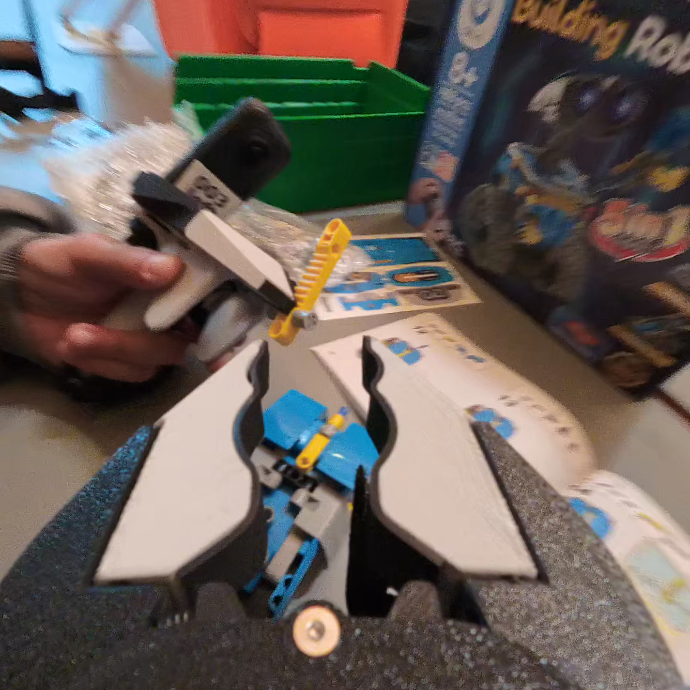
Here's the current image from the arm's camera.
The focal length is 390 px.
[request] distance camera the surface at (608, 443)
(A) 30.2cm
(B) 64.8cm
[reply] A
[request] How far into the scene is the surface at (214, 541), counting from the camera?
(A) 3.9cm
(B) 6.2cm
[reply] B
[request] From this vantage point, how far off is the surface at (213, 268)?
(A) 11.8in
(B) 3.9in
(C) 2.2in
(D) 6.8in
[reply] D
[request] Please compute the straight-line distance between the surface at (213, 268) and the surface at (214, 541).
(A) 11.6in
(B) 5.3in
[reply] B
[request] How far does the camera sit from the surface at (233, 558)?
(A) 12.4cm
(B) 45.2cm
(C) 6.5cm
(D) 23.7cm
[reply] C
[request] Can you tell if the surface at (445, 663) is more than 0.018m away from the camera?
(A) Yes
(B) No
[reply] A
